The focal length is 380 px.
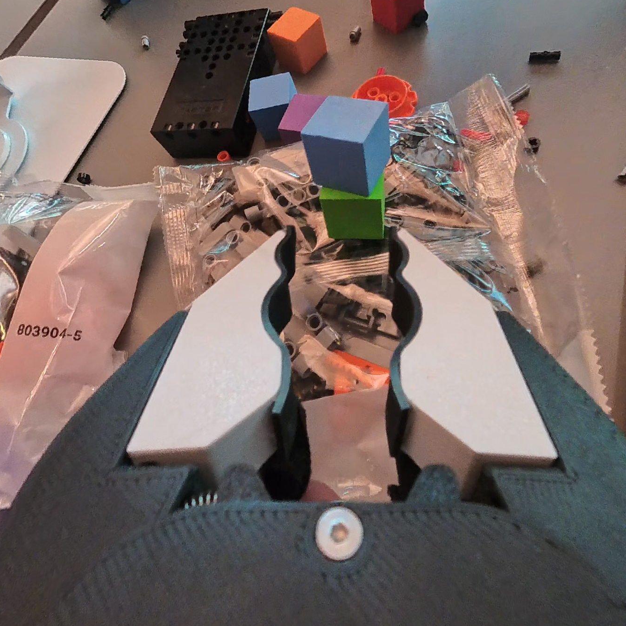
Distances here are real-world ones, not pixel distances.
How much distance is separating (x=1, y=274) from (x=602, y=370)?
0.298 metres

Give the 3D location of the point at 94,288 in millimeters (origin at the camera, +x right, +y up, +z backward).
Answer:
(-110, 15, -201)

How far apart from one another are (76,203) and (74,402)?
108mm

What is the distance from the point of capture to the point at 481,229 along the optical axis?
0.529 ft

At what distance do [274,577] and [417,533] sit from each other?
0.019 metres

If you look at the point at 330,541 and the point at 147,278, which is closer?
the point at 330,541

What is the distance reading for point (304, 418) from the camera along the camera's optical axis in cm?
14.9

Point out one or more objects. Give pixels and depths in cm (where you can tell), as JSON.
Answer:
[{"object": "green cube", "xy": [352, 214], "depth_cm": 14.7}, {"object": "orange cube", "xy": [297, 39], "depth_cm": 21.8}, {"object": "black perforated block", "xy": [214, 81], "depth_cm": 22.7}, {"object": "orange gear wheel", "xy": [384, 97]}, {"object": "blue cube", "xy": [347, 146], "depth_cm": 12.2}, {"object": "purple cube", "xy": [302, 117]}]

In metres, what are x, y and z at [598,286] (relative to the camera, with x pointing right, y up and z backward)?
(0.126, 0.013, -0.156)

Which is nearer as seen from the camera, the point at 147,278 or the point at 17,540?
the point at 17,540

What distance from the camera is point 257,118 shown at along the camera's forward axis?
0.215 metres

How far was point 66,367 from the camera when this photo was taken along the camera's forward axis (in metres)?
0.190

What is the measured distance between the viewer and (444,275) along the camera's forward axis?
10.2cm

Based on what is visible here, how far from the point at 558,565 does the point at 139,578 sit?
0.051 meters

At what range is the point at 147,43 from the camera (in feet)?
0.957

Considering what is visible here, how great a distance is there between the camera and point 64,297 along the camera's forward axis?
0.192 metres

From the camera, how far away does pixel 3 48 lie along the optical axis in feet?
1.162
